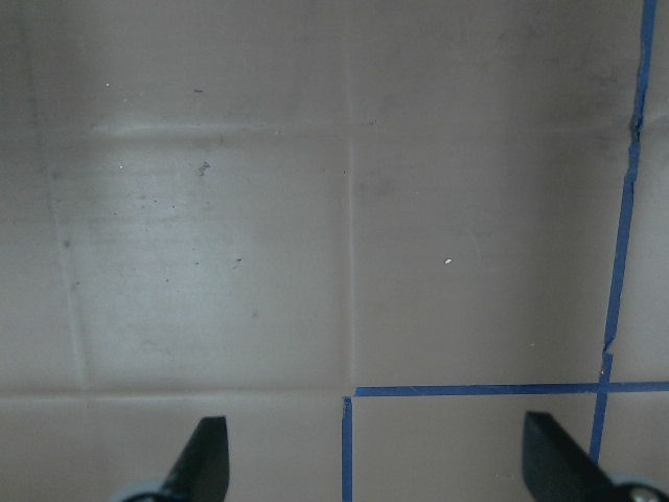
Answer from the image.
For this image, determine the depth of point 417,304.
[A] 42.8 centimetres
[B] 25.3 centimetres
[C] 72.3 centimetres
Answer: A
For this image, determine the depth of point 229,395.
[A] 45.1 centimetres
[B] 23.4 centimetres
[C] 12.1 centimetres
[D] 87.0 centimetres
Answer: A
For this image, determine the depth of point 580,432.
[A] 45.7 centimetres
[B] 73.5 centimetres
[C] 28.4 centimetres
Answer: A
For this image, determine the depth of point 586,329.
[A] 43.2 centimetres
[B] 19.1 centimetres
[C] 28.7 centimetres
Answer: A
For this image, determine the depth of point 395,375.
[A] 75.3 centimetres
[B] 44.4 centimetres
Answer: B
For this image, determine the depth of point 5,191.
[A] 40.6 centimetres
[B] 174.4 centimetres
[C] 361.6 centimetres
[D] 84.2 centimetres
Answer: A
